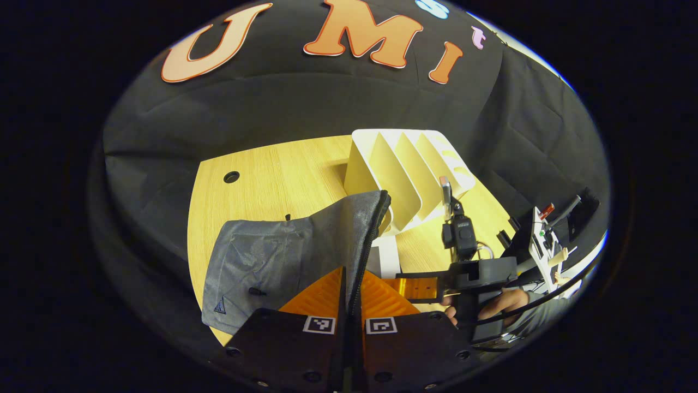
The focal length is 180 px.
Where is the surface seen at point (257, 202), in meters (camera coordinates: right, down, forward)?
(-0.254, 0.010, 0.446)

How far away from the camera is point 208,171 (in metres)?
0.483

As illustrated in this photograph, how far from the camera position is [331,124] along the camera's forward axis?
2.075 feet

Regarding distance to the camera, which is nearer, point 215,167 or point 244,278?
point 244,278

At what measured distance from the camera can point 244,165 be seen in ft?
1.741

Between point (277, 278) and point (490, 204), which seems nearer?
point (277, 278)

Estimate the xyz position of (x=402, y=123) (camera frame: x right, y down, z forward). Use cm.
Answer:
(23.6, -36.7, 65.9)

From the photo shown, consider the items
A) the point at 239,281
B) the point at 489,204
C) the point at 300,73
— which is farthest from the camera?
the point at 489,204

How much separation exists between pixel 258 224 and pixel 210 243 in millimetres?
167

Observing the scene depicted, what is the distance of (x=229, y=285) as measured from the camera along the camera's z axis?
236 millimetres

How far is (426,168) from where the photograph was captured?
0.417m

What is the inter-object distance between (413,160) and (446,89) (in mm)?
441

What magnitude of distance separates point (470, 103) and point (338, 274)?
893 millimetres

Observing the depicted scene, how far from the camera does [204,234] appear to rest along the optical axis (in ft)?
1.117

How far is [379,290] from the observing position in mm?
102

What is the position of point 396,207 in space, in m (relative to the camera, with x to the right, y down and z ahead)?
(0.130, 0.025, 0.453)

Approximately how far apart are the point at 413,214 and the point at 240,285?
0.421 metres

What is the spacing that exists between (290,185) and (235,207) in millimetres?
183

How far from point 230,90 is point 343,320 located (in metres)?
0.611

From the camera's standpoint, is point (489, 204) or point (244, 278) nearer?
point (244, 278)

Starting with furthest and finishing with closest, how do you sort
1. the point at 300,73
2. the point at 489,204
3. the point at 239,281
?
the point at 489,204, the point at 300,73, the point at 239,281

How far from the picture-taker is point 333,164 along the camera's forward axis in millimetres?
593

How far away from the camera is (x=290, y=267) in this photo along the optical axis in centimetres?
30.3
